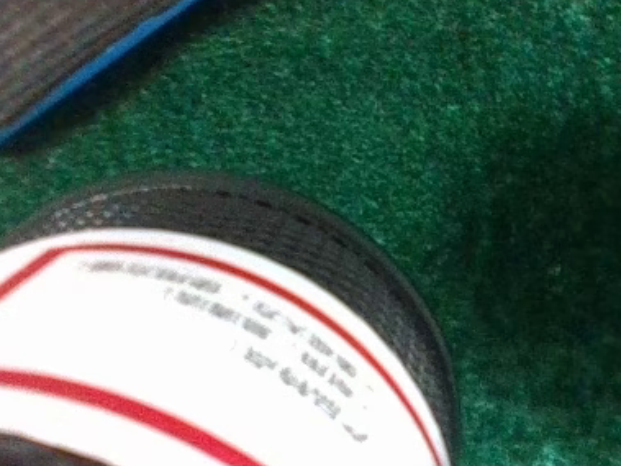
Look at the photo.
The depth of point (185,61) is 10 inches.
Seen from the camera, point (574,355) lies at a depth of 10 inches.
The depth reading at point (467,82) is 9 inches.
